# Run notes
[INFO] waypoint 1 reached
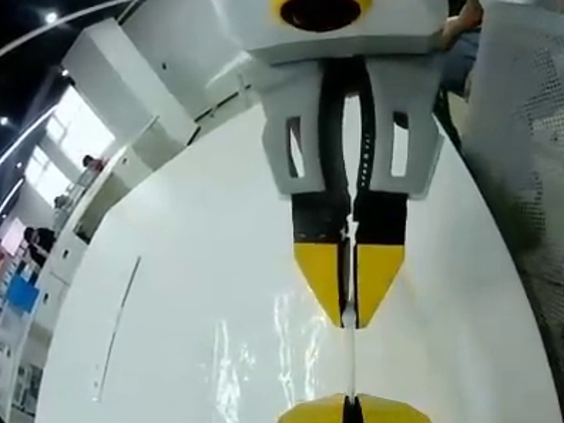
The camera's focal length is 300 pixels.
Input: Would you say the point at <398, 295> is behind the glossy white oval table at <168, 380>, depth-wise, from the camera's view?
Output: nope
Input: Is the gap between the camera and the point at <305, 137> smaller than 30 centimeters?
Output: yep
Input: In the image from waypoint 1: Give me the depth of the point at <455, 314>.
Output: 18.3 centimeters
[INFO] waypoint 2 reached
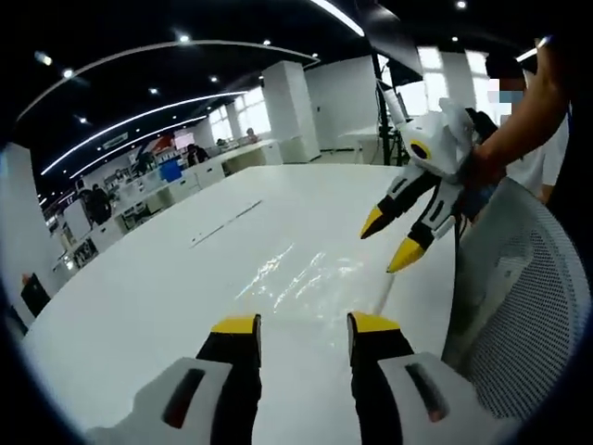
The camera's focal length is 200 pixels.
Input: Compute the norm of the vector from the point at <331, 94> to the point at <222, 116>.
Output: 364.0 centimeters
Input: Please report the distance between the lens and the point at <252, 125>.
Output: 539.1 centimeters
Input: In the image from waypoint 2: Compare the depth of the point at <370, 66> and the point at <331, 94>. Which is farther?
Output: the point at <331, 94>
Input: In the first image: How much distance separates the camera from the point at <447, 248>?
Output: 22.2 centimeters
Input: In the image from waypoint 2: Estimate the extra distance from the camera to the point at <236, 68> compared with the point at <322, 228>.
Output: 308.8 centimeters
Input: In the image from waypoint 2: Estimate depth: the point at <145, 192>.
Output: 191.4 centimeters
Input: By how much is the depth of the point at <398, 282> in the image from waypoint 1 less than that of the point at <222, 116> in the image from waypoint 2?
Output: 529.8 centimeters
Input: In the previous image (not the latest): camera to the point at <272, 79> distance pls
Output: 13.4 centimeters
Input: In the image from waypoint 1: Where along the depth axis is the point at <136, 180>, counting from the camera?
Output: 332.5 centimeters
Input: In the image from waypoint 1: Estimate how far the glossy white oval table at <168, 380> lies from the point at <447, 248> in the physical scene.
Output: 34.0 centimeters
